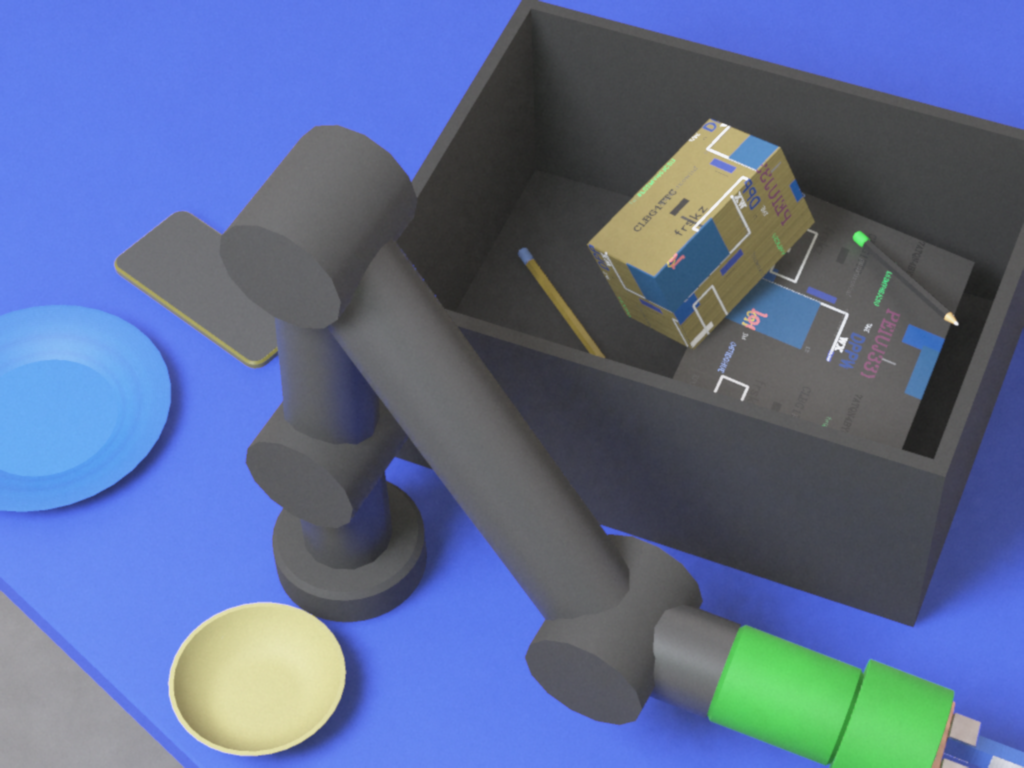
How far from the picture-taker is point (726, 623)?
134.5 centimetres

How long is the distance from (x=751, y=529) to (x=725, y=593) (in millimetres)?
56

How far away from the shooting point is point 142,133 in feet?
5.883

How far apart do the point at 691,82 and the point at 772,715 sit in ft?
1.652

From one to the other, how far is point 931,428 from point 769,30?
1.377 feet

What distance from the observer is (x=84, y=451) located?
5.233ft

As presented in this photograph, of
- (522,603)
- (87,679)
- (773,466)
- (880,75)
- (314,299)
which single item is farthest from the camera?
(87,679)

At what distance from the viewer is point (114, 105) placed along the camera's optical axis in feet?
5.950

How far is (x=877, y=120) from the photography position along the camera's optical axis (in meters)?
1.568

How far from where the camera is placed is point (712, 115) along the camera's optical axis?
64.16 inches

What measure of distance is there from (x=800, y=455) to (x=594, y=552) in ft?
0.527

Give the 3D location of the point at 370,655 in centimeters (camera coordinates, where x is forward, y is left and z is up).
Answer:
(149.0, 9.3, -17.9)

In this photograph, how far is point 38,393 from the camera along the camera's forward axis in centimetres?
162.8

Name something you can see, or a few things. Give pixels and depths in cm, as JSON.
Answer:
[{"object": "box", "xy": [702, 232], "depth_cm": 148.4}, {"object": "phone", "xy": [199, 287], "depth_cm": 168.1}]

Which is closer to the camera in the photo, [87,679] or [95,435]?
[95,435]

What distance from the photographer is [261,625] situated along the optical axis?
1.487m

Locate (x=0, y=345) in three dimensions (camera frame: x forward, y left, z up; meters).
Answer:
(1.647, 0.373, 0.028)

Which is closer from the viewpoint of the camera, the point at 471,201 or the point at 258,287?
the point at 258,287
